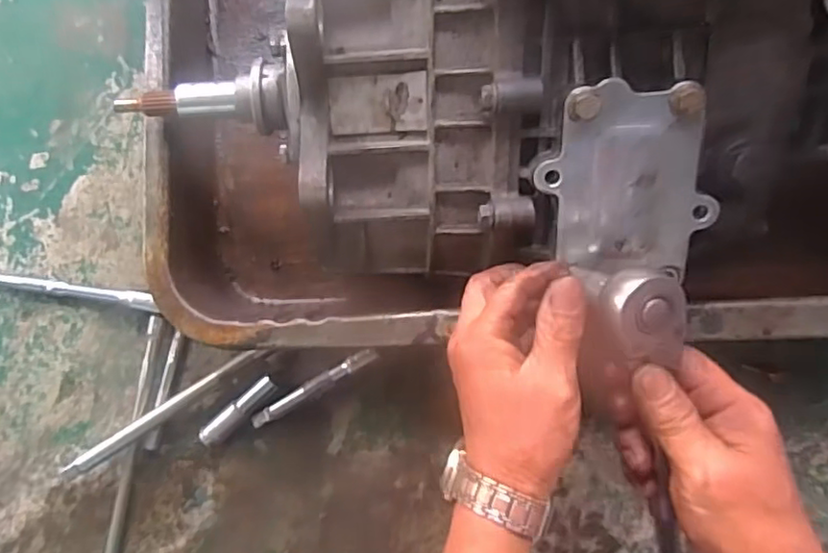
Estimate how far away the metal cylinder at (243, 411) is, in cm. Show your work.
Edge pixels: (202, 444), (272, 381)
True size ≈ 8.3 cm
Size in pixels = √((272 - 202)² + (444 - 381)²) = 94 px
Focal length ≈ 610 px
Distance from the camera = focal length × true size / size in pixels = 610 × 8.3 / 94 = 53.9 cm
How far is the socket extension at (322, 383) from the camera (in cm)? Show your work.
Edge pixels: (252, 425), (376, 351)
True size ≈ 12.4 cm
Size in pixels = √((376 - 252)² + (425 - 351)²) = 144 px
Distance from the camera = focal length × true size / size in pixels = 610 × 12.4 / 144 = 52.5 cm
